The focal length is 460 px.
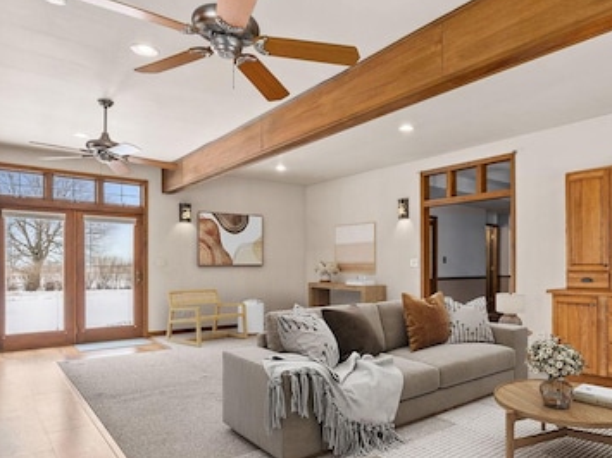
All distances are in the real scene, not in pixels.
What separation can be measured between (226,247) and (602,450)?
6.71 m

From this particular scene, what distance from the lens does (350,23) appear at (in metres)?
2.93

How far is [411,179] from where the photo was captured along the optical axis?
6.86m

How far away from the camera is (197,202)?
8.14 m

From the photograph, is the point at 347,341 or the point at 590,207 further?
the point at 590,207

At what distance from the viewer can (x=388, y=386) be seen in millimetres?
2949

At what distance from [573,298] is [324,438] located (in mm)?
2942

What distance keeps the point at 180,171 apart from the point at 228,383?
4594 millimetres

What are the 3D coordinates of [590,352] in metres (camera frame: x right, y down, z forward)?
(2.73, 1.18, 3.93)

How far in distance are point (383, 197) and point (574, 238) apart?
343 centimetres

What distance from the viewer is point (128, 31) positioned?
332 cm

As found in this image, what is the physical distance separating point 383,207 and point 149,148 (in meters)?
3.45

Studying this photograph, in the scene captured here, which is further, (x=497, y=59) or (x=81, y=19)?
(x=81, y=19)

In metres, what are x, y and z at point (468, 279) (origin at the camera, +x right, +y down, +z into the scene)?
(3.02, 0.95, 8.04)

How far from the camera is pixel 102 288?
7.38 metres

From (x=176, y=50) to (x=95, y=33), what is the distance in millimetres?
488

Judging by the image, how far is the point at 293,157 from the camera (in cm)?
684

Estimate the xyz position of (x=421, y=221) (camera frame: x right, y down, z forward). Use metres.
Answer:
(1.75, -0.11, 6.65)

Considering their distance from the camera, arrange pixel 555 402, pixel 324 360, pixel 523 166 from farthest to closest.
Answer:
pixel 523 166 > pixel 324 360 > pixel 555 402

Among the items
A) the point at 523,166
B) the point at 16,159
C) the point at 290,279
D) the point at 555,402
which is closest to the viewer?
the point at 555,402

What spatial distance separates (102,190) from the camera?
7.46 m

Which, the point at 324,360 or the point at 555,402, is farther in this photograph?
the point at 324,360

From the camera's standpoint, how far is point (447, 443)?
111 inches
